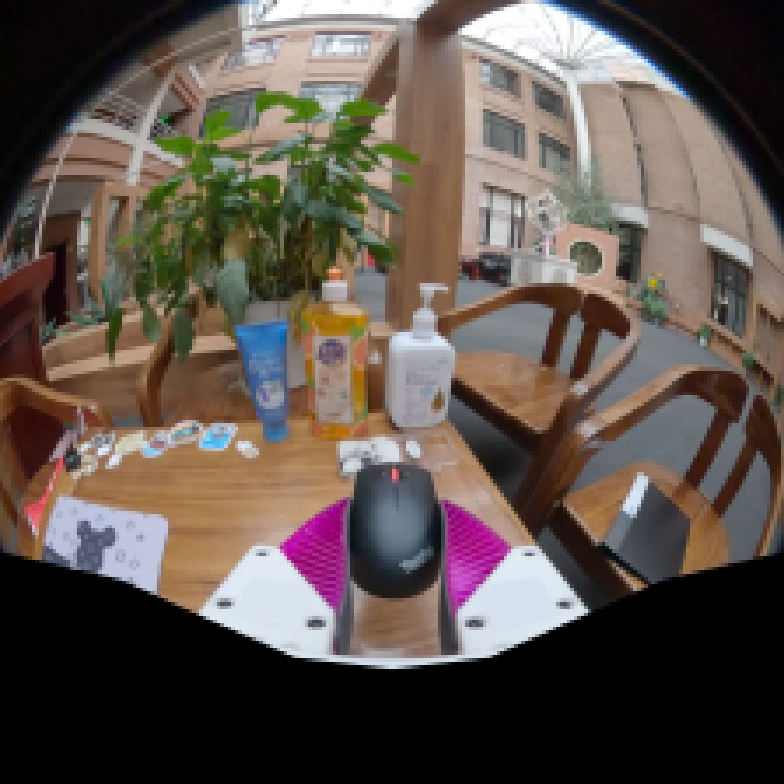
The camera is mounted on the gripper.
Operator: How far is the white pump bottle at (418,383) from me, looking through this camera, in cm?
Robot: 40.6
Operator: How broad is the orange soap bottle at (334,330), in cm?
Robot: 7.3
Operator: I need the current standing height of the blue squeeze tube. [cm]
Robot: 15.0
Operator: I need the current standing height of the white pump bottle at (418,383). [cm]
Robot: 15.1
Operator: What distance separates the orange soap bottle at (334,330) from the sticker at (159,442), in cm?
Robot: 32.5
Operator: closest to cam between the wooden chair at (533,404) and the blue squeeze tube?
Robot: blue squeeze tube
